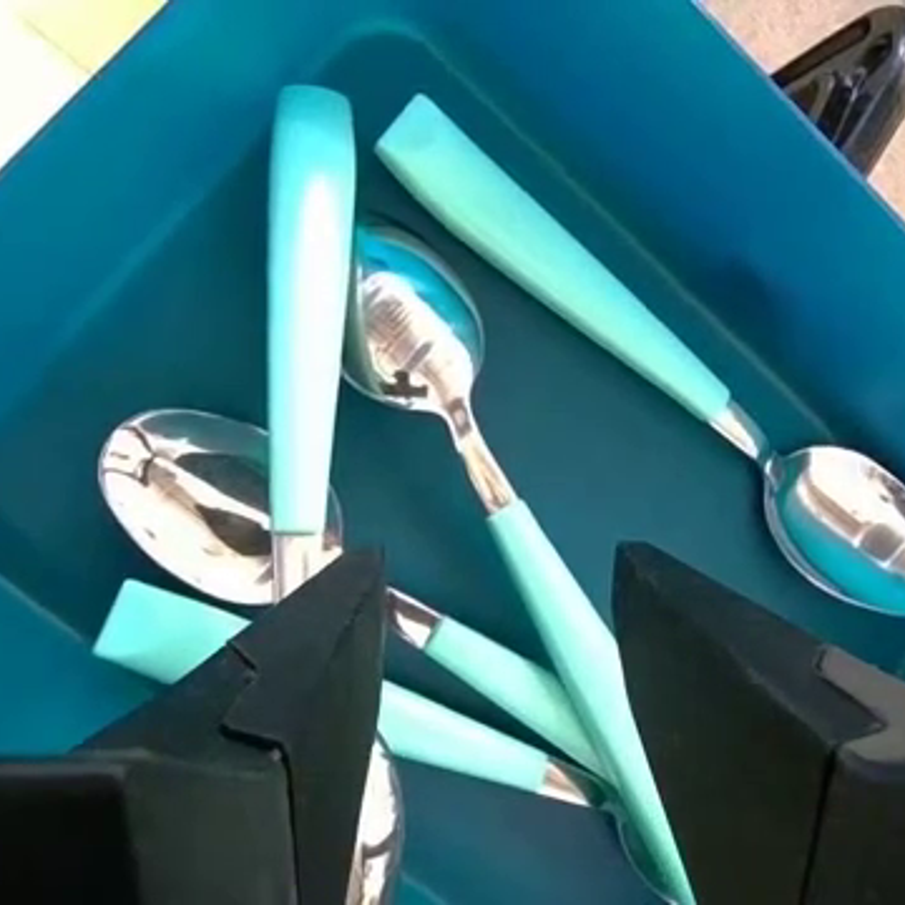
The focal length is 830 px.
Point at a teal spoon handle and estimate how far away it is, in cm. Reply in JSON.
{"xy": [431, 154], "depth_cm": 19.1}
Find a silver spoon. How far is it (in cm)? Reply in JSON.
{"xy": [413, 335], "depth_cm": 19.5}
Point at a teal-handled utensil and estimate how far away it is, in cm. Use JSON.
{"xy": [855, 529], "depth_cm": 21.9}
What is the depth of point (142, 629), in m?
0.178
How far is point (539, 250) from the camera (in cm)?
19.8
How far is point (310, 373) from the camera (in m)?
0.166
